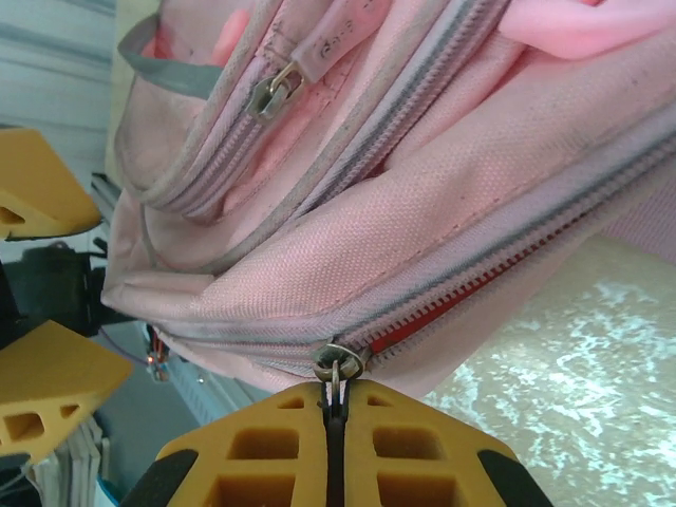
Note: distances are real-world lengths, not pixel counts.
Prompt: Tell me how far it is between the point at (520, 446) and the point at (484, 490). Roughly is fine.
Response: 0.16 m

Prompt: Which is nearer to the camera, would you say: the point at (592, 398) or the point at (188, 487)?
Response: The point at (188, 487)

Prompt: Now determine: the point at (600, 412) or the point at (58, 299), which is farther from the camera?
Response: The point at (58, 299)

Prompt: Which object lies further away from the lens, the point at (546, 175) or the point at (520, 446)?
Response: The point at (520, 446)

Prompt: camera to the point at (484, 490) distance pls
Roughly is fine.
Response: 0.05 m

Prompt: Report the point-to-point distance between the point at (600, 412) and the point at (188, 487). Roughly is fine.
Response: 0.17 m

